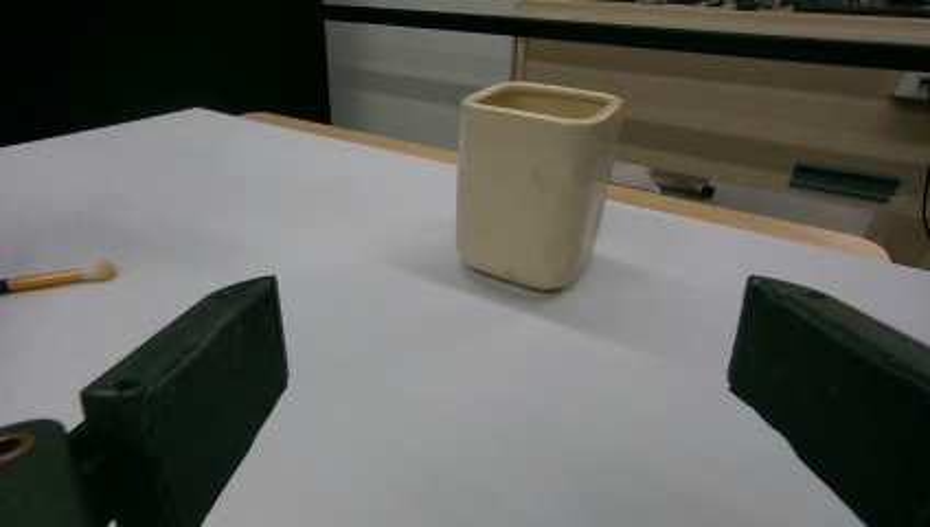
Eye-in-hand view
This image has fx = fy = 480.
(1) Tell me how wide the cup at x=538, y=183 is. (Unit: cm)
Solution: About 8.8 cm, judging by the image.
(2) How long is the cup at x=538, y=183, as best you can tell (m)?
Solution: I'd put the cup at x=538, y=183 at 0.130 m.
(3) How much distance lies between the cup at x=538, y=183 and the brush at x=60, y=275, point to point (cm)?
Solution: 28.8 cm or so.
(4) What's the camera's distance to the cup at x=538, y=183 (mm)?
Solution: It's 256 mm away.
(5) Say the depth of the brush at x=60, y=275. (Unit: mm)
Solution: 284 mm or so.
